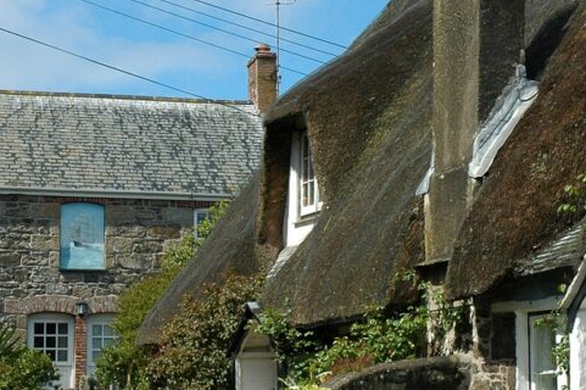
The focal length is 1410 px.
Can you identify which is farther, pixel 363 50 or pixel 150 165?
pixel 150 165

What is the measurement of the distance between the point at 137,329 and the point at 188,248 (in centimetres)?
275

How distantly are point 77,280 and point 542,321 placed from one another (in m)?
21.7

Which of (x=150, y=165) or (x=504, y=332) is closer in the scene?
(x=504, y=332)

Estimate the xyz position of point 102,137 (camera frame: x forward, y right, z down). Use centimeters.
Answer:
(3383, -451, -138)

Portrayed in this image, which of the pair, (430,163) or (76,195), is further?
(76,195)

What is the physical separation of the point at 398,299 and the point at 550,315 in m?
2.51

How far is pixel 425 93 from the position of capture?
16158 millimetres

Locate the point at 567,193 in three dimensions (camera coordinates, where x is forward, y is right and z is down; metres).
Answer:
(11.07, 2.17, -0.01)

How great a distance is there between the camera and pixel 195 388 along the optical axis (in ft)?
64.1

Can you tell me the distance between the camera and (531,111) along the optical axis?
12374mm

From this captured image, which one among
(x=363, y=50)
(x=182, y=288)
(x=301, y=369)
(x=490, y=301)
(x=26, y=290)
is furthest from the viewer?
(x=26, y=290)

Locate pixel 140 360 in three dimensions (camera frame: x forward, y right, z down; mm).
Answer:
(25846, -2764, 3004)

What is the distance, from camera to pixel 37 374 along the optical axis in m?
22.1

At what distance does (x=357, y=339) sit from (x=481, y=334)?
2.29 meters

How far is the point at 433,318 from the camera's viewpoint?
12945mm

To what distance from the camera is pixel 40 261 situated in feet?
104

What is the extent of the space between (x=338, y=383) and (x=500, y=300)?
157 cm

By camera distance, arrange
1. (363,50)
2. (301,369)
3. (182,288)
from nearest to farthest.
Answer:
(301,369), (363,50), (182,288)

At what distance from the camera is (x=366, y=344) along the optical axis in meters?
13.5

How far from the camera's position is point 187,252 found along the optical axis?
29697 mm

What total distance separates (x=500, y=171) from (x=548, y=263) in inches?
62.8

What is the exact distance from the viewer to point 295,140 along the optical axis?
18.4 metres
